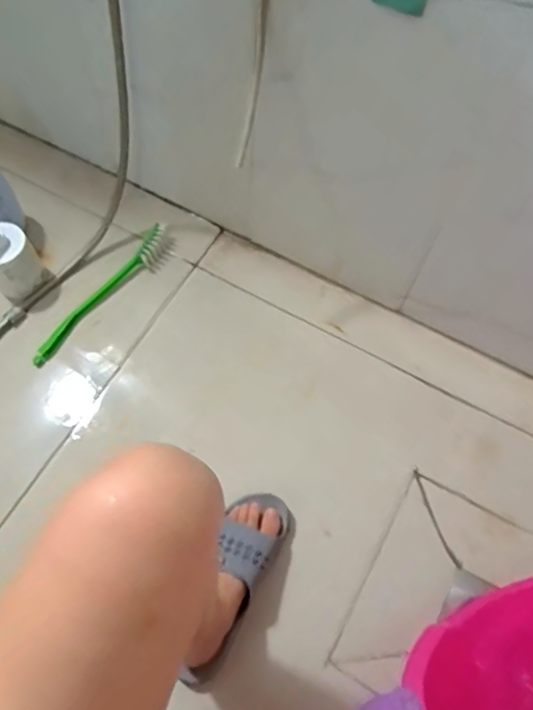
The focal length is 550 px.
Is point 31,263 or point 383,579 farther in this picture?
point 31,263

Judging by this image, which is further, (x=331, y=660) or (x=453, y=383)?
(x=453, y=383)

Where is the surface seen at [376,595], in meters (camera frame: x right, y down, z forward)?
(0.162, 0.354, 0.816)

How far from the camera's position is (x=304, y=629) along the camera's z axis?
80.1cm

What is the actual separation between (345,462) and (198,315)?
1.189 ft

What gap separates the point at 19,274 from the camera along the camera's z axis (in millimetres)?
935

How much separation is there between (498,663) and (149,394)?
2.112ft

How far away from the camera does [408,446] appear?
35.12 inches

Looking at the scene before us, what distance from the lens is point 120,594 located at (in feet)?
1.14

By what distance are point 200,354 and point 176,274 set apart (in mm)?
168

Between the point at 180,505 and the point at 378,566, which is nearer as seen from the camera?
the point at 180,505

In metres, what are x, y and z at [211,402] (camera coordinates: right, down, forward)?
(-0.091, 0.078, 0.912)

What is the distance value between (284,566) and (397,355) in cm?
40.2

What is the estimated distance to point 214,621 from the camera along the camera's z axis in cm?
71.1

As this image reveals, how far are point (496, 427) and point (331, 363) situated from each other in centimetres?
29.6

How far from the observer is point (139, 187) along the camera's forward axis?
1.07 meters

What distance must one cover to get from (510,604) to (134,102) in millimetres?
920

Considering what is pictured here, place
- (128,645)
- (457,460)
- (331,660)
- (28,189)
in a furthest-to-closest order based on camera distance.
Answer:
(28,189), (457,460), (331,660), (128,645)

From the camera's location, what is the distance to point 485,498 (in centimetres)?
87.5

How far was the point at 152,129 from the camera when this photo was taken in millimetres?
936

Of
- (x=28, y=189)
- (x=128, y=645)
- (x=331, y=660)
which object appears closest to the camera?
(x=128, y=645)

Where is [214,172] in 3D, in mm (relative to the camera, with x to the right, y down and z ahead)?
(-91, -323, 980)

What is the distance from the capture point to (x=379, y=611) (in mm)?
811
